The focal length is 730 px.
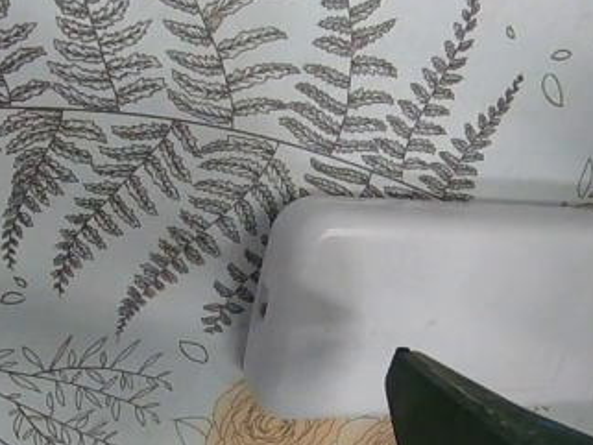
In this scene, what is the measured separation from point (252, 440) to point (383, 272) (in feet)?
0.212

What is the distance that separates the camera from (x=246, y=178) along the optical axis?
16.2cm

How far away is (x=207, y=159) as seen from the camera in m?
0.157

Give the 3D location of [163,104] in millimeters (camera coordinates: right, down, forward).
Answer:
(-27, -24, 149)

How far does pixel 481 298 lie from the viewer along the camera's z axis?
0.583 ft

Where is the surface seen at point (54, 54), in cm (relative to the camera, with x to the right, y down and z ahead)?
(-4.6, -3.2, 13.7)

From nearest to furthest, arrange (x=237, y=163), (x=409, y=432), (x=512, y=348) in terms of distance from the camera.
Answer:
(x=409, y=432), (x=237, y=163), (x=512, y=348)

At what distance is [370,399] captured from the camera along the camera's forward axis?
0.583ft

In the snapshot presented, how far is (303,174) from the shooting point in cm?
16.8

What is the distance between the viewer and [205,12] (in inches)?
5.71

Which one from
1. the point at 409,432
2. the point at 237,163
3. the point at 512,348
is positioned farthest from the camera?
the point at 512,348

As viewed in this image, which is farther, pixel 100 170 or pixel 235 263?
pixel 235 263

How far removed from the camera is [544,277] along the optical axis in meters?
0.183

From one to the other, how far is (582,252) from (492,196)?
0.025 meters

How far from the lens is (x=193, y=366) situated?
17.7cm

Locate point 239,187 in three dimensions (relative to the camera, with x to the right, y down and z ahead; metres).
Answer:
(-0.013, -0.008, 0.163)

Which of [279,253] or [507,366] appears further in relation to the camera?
[507,366]

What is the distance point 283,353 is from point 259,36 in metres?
0.069

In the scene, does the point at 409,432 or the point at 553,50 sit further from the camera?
the point at 553,50

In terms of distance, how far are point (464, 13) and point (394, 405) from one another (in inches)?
3.37

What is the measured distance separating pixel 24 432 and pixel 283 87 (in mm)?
102

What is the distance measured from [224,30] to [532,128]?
82 millimetres

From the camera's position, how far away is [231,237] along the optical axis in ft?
0.547
